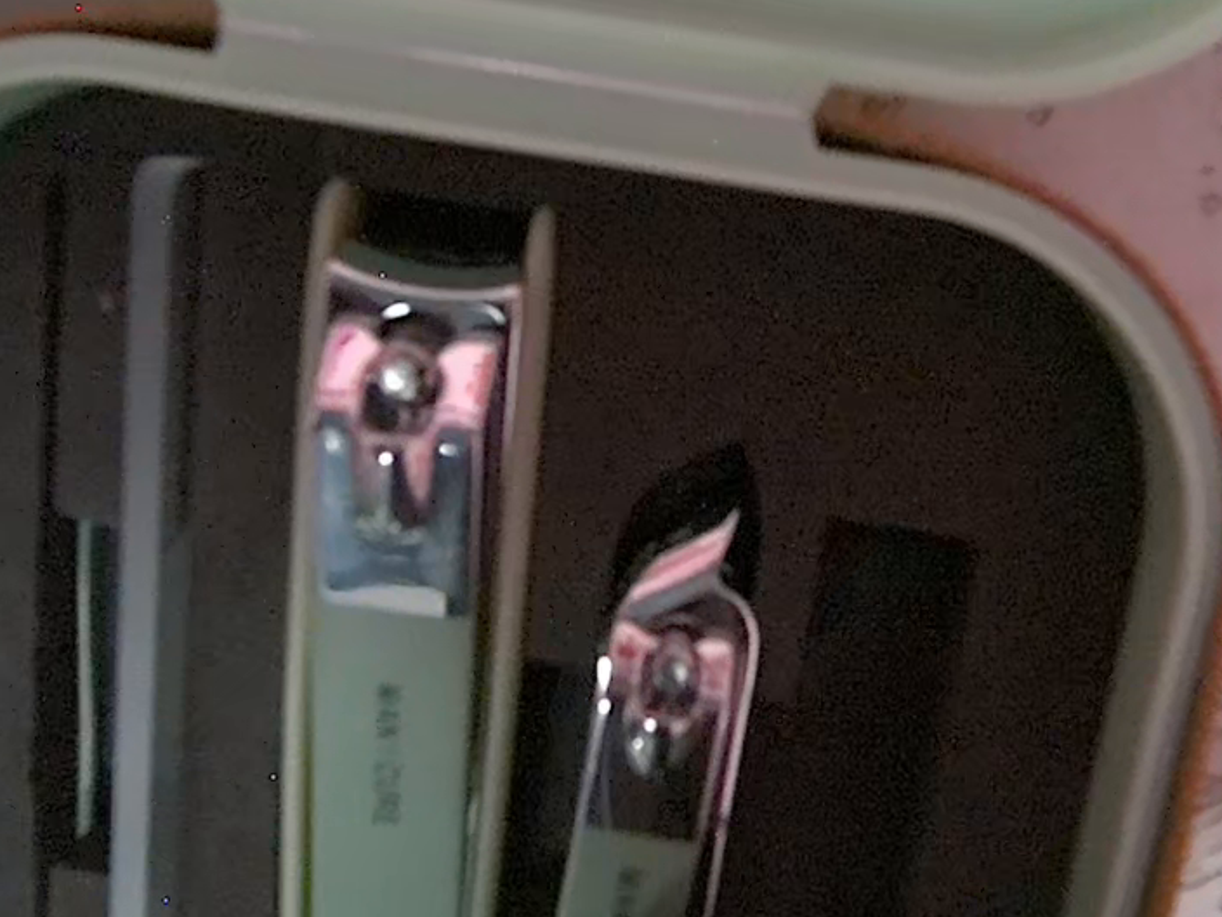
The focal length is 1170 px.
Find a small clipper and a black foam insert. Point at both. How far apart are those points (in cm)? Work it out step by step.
Small clipper: pixel (684, 633), depth ≈ 9.2 cm
Black foam insert: pixel (835, 336), depth ≈ 8.7 cm
Offset across the image ≈ 2.4 cm
Depth offset = 9.2 - 8.7 = 0.5 cm
Total distance = √(offset across the image² + depth offset²) = √(2.4² + 0.5²) = 2.5 cm
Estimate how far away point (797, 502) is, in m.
0.090
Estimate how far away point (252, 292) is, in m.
0.089
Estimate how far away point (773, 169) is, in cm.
8.2
